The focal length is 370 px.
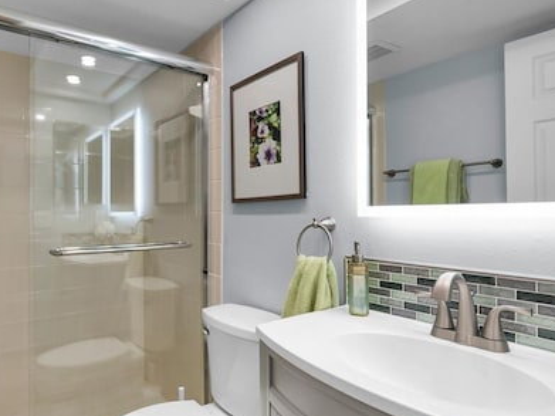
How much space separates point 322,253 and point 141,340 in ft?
3.48

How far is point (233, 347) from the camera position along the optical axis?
1.35m

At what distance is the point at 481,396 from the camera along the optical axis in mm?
904

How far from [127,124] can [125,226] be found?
491 millimetres

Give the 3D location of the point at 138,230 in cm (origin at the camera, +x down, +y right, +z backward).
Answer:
(11, -69, -175)

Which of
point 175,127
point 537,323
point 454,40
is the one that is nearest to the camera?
point 537,323

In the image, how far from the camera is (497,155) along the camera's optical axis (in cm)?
108

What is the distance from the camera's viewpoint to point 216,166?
1.93 m

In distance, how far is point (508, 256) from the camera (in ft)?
3.42

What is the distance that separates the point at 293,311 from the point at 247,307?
1.26ft

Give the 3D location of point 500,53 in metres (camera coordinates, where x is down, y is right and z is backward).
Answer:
(-0.38, 0.54, -1.09)

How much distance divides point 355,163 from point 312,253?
36 cm

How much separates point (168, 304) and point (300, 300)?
2.88ft

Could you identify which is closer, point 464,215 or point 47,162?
point 464,215

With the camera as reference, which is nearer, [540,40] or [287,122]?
[540,40]

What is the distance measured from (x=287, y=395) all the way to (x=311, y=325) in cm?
22

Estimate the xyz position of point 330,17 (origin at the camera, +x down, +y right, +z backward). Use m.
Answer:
(-0.67, 0.17, -1.45)

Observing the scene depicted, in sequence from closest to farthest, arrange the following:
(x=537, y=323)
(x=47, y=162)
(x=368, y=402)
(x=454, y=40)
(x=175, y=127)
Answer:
(x=368, y=402)
(x=537, y=323)
(x=454, y=40)
(x=47, y=162)
(x=175, y=127)

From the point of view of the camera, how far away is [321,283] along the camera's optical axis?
1284 mm

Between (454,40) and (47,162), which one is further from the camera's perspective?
(47,162)

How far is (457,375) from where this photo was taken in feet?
3.12

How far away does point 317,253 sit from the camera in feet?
4.76

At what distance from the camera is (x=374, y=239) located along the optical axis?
4.25 ft
